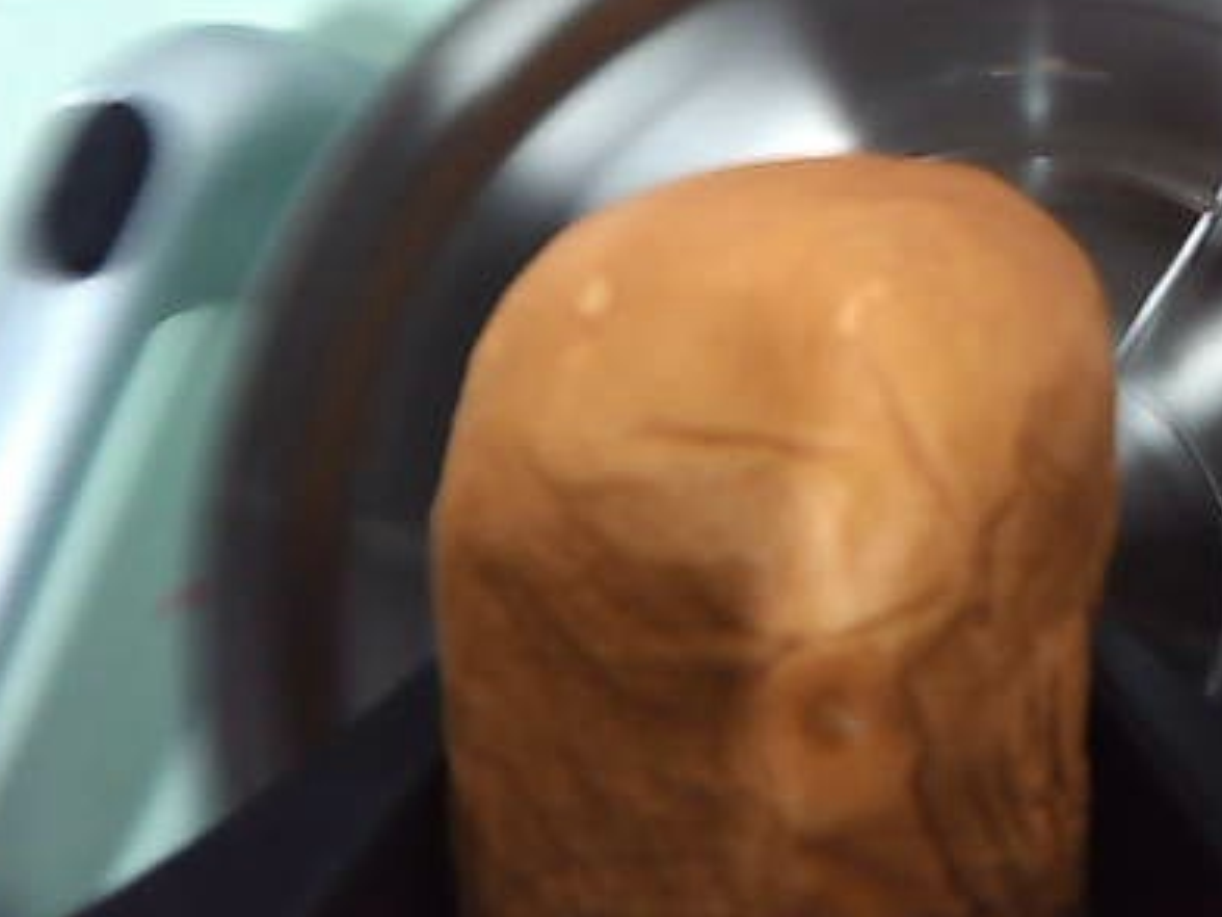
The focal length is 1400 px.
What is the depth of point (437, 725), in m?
0.097
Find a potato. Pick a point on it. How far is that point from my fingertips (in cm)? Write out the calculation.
Where the fingertips would meet: at (790, 653), depth ~ 12.3 cm
Potato: at (784, 634), depth ~ 8.0 cm
Ahead = object depth - fingertip depth = 8.0 - 12.3 = -4.3 cm
Right of the fingertips ~ -0.1 cm
Down from the fingertips ~ -1.2 cm
Straight-line distance = sqrt(ahead**2 + right**2 + down**2) = sqrt((-4.3)**2 + (-0.1)**2 + (-1.2)**2) = 4.5 cm
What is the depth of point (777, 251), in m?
0.089
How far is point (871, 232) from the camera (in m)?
0.090
